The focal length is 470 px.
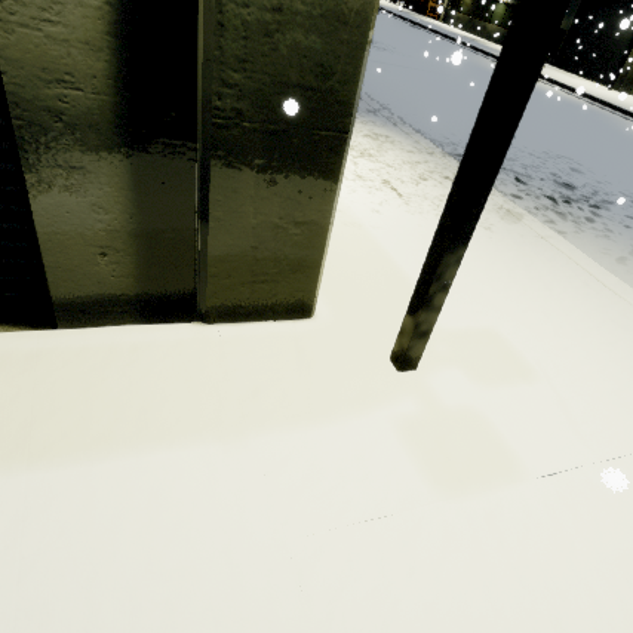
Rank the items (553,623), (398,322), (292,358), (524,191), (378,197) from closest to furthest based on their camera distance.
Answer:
(553,623), (292,358), (398,322), (378,197), (524,191)

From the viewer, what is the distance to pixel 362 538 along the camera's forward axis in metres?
2.54

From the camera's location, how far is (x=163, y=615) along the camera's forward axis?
2.07m

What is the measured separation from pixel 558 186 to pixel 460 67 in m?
15.7

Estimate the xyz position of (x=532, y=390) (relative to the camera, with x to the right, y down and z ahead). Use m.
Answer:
(1.86, 0.65, 3.93)

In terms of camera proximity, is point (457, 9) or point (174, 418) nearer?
point (174, 418)

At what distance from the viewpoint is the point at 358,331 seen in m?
4.20

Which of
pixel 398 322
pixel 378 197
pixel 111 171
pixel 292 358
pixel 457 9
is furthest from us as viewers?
pixel 457 9

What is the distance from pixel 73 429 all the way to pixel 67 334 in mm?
928

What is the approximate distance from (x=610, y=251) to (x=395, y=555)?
24.2ft

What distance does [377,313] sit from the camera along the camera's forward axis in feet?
14.7

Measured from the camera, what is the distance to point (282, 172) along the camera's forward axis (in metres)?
3.36

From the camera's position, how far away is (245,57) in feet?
9.54

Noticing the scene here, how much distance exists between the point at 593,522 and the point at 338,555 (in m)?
1.78

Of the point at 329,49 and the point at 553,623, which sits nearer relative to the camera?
the point at 553,623

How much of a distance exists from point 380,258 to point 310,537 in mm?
3545

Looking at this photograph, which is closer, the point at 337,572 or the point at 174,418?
the point at 337,572

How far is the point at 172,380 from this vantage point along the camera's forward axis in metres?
3.31

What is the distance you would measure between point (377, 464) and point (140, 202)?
93.2 inches

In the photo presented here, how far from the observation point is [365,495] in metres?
2.78

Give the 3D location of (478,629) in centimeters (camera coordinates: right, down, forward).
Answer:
(83, 161, 222)

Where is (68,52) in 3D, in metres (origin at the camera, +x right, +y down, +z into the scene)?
(-1.32, -1.38, 2.82)

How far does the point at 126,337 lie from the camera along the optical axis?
11.8ft
